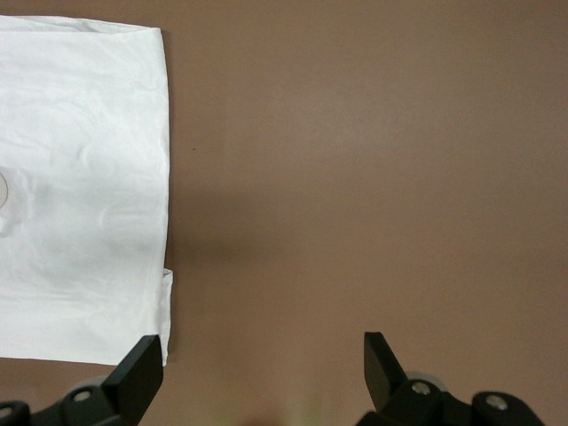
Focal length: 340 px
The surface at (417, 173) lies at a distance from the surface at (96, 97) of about 574 millimetres.
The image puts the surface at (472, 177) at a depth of 617 millimetres.
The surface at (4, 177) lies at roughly 590 millimetres from the camera.
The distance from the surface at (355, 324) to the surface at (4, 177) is 684 millimetres.
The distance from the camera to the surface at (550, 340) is 672 millimetres.
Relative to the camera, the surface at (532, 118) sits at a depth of 601 millimetres.
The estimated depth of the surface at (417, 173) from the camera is 615 millimetres.
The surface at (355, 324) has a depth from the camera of 662 millimetres.
